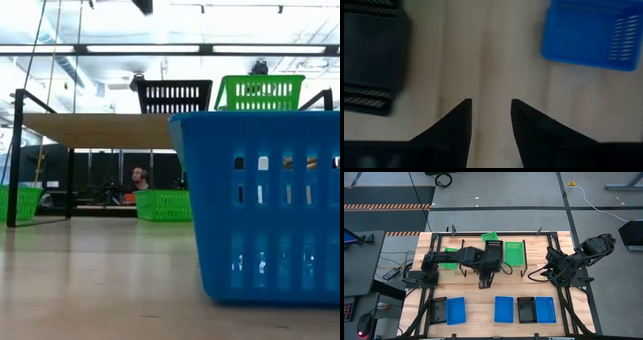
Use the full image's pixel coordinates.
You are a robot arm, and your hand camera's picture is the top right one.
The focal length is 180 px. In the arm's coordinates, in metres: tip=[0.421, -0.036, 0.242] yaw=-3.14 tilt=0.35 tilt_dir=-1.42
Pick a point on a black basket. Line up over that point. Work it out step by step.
Black basket: pixel (353, 48)
Where the gripper would land: (490, 87)
Error right in the image ≈ -0.261 m
Error up in the image ≈ 0.074 m
Image right, in the arm's axes = (cos(yaw), sin(yaw)) = (cos(-3.14), sin(-3.14)) = (-1.000, -0.002)
Image up, in the arm's axes = (-sin(yaw), cos(yaw)) = (0.002, -1.000)
Move = error right × image right + error up × image up = -0.261 × (-1.000, -0.002) + 0.074 × (0.002, -1.000) = (0.261, -0.073) m
Target = tip + move = (0.421, -0.036) + (0.261, -0.073) = (0.682, -0.109) m
Distance to move = √(0.261² + (-0.073)²) = 0.271 m
Lined up to begin with (within 0.02 m)? 0.271 ≥ 0.02, so no
